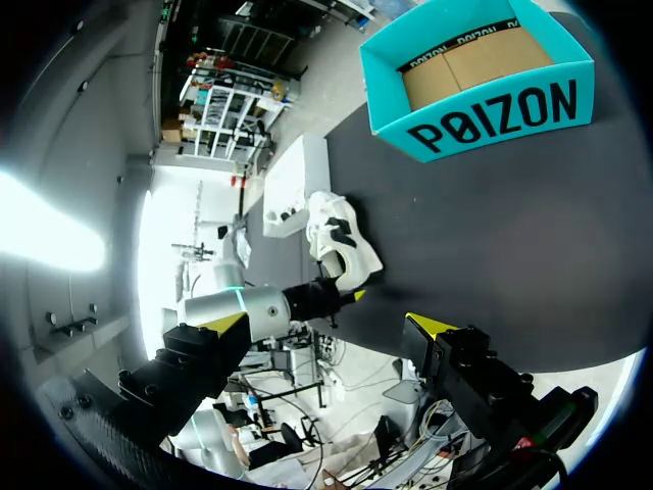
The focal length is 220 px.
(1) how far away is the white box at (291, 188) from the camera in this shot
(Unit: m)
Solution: 0.81 m.
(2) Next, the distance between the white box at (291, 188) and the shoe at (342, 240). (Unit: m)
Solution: About 0.43 m.
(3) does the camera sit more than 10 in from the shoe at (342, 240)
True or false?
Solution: True
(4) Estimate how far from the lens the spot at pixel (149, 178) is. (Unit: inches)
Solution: Close to 144 in.
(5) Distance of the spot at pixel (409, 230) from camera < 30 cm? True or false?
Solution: False
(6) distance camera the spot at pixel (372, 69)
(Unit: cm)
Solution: About 35 cm from the camera.
